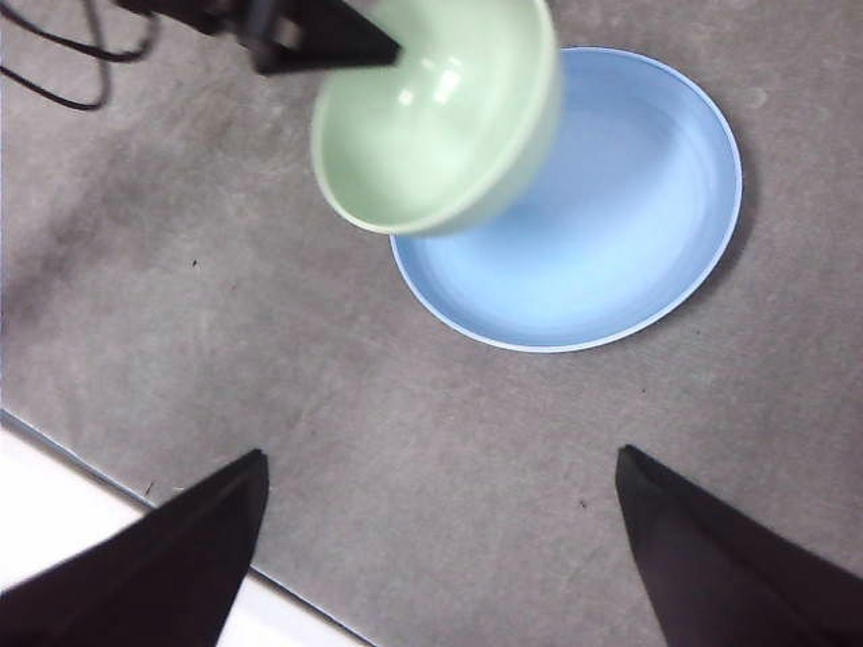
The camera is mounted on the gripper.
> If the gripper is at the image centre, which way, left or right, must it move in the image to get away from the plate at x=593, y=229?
left
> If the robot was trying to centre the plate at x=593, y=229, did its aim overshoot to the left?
yes
